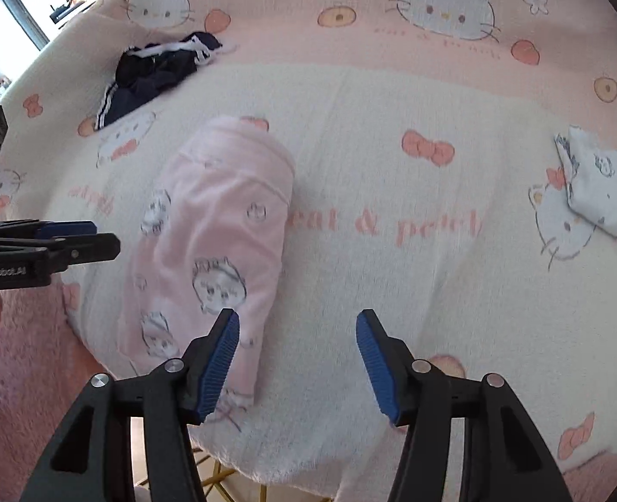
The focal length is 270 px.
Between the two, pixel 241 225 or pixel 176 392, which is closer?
pixel 176 392

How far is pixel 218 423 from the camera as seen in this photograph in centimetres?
15.9

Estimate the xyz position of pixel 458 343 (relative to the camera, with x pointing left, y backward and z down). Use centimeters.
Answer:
(-10.6, -15.6, 6.4)

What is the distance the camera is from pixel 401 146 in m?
0.22

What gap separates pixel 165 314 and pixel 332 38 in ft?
1.35

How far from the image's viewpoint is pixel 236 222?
0.552 feet

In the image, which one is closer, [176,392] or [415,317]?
[176,392]

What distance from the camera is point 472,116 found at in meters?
0.23

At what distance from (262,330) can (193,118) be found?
275mm

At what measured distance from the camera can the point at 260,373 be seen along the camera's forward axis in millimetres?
171

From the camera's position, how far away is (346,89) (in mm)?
262

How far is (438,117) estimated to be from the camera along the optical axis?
0.23 m

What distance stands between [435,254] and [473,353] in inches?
3.11

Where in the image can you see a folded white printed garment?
[602,189]

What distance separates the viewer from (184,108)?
11.84 inches

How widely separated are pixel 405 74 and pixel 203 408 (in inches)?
14.28

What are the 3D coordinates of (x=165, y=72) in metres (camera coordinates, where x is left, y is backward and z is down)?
(0.226, -0.311, -0.289)
